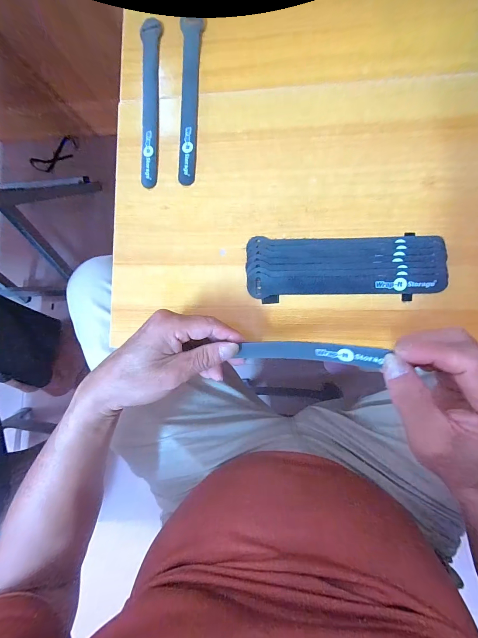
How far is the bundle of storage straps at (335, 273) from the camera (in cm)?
30.6
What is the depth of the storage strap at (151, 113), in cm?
33.8
